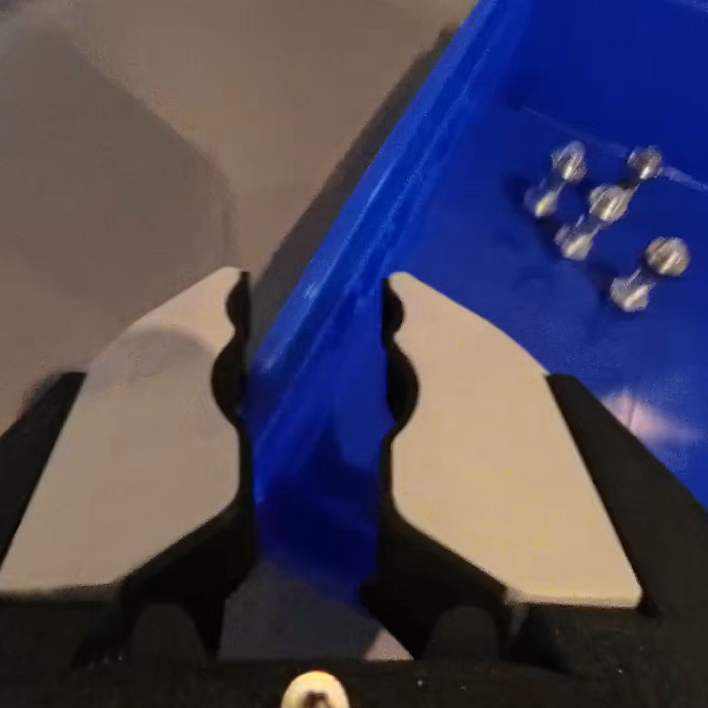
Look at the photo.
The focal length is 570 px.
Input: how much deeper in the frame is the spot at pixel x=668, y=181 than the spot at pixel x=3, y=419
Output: 127 millimetres.
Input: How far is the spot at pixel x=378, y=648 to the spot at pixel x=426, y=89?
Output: 168 millimetres.
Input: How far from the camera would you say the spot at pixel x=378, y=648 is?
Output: 182 millimetres.
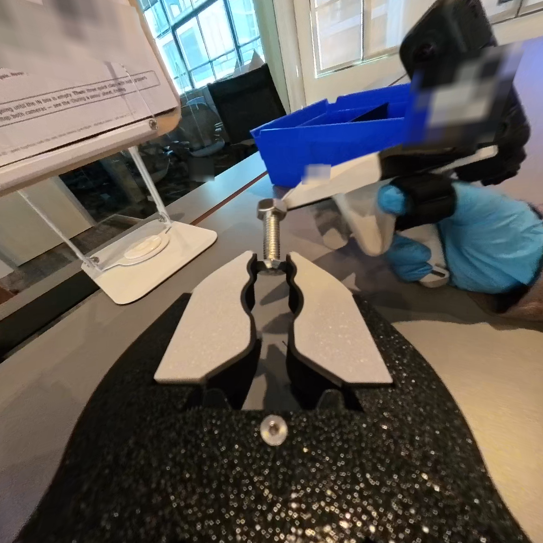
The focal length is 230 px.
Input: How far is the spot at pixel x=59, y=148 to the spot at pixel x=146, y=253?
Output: 155 millimetres.
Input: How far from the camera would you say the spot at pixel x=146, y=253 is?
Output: 357 millimetres.
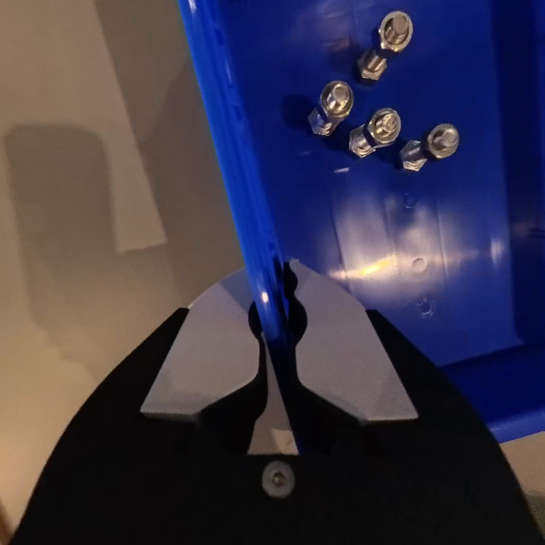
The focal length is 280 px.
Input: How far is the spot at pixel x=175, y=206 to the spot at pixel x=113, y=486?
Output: 152 millimetres.
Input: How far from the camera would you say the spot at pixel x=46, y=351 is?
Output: 183 millimetres.
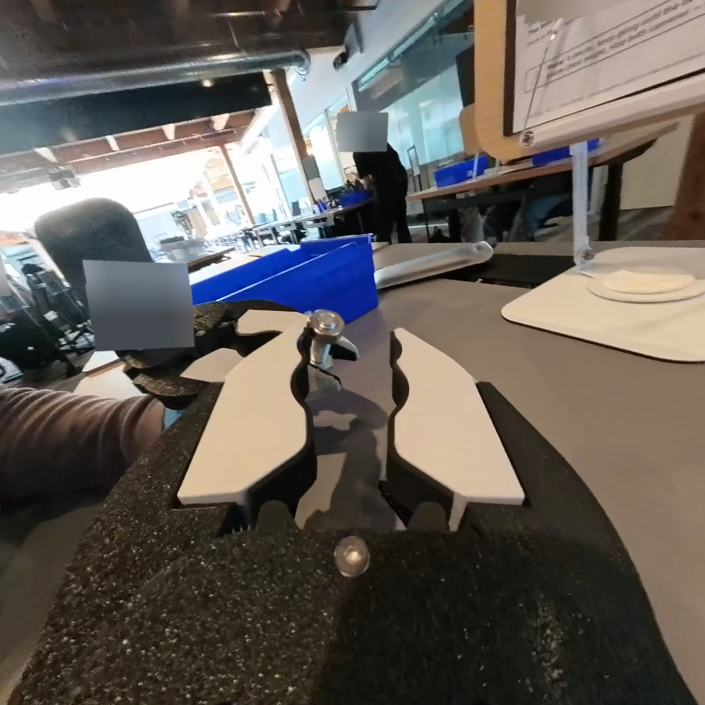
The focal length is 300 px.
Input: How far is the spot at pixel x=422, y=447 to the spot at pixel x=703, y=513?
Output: 159 millimetres.
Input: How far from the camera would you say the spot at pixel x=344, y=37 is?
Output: 4663 millimetres.
